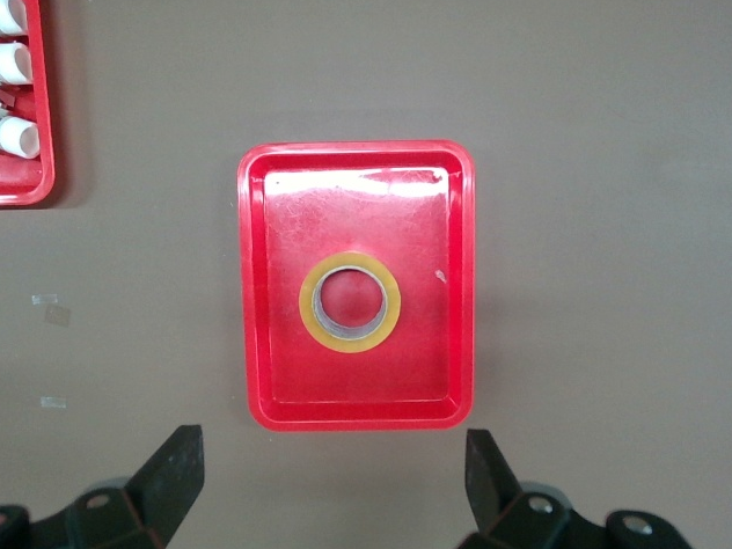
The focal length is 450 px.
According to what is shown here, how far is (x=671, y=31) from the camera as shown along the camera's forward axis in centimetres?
50.5

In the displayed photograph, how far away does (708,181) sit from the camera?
520mm

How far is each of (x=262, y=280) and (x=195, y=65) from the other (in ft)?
0.861

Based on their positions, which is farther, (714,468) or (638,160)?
(714,468)

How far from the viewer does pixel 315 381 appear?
0.552 m

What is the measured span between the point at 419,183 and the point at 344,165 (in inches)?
3.56

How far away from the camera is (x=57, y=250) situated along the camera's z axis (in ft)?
1.785

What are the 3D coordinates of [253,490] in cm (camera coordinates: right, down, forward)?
(-14.5, 27.7, 57.0)

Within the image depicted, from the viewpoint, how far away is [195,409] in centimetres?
56.1

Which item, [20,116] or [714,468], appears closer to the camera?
[20,116]

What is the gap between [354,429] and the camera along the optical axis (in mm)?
527

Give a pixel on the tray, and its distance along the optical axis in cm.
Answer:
(256, 344), 52.1 cm

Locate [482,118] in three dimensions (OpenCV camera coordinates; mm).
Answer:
(135, -181, 519)

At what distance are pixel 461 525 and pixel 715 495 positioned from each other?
12.64 inches

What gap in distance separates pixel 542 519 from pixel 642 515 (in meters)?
0.022

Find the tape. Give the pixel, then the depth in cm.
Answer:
(350,302), 54.3 cm

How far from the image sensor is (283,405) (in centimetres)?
54.9

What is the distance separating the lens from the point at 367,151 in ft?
1.642

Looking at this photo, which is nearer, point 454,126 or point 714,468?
point 454,126
